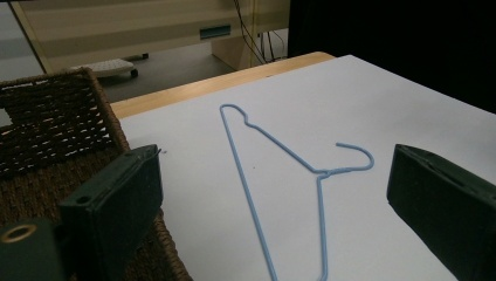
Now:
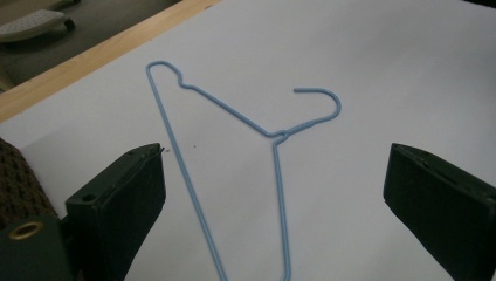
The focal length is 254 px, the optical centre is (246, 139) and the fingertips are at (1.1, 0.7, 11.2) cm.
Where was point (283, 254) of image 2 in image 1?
[322, 259]
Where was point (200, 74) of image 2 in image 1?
[261, 119]
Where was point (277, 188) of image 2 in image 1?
[319, 210]
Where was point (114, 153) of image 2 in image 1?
[191, 162]
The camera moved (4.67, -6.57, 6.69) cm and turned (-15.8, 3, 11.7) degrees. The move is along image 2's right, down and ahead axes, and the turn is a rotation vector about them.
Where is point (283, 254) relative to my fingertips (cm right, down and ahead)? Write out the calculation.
Same point in image 1: (322, 259)
Lens distortion: small
With the camera's turn undone = (322, 259) rotated by (15.8, -3, -11.7) degrees = (316, 166)
Shift in y = 166 - 254 = -88 px
Pixels from centre = 166 - 139 = 27 px
Depth = (focal length * move down - pixels from centre * move ahead) / shift = (254 * (-6.57) - 27 * 6.69) / (-88) = (-1668.78 - 180.63) / (-88) = -1849.41 / (-88) = 21.0 cm
Right of the camera = (x - centre x) * depth / focal length = (283 - 246) * 21.0 / 254 = 3.1 cm
Down from the camera = (y - centre y) * depth / focal length = (254 - 139) * 21.0 / 254 = 9.5 cm
Offset = (right, down, depth) - fingertips = (3.1, 9.5, 21.0) - (1.1, 0.7, 11.2) = (2.0, 8.8, 9.8) cm
Between the fingers? no
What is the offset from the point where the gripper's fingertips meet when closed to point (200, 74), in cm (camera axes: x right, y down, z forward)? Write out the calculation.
Same point in image 1: (261, 119)
Lens distortion: small
With the camera's turn undone = (261, 119) rotated by (15.8, -3, -11.7) degrees = (236, 44)
Shift in x = 236 - 200 = 36 px
Pixels from centre = 236 - 246 = -10 px
Depth = (focal length * move right - pixels from centre * move ahead) / shift = (254 * 4.67 - (-10) * 6.69) / 36 = (1186.18 - (-66.9)) / 36 = 1253.08 / 36 = 34.8 cm
Right of the camera ≈ -6.4 cm
Down from the camera ≈ -9.0 cm
Offset = (right, down, depth) - fingertips = (-6.4, -9.0, 34.8) - (1.1, 0.7, 11.2) = (-7.5, -9.7, 23.6) cm
Between the fingers? no
